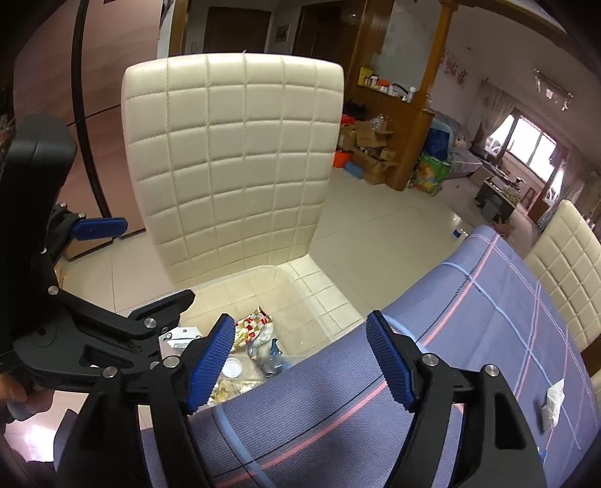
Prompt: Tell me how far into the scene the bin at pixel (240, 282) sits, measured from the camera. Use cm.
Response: 40.7 cm

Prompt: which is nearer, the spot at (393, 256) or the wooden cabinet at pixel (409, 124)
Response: the spot at (393, 256)

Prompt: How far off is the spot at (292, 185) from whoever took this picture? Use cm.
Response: 45.8 cm

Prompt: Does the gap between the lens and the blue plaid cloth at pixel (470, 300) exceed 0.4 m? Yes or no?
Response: no

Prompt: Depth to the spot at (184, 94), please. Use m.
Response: 0.244 m

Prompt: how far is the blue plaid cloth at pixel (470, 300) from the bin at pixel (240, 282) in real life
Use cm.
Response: 37.0 cm

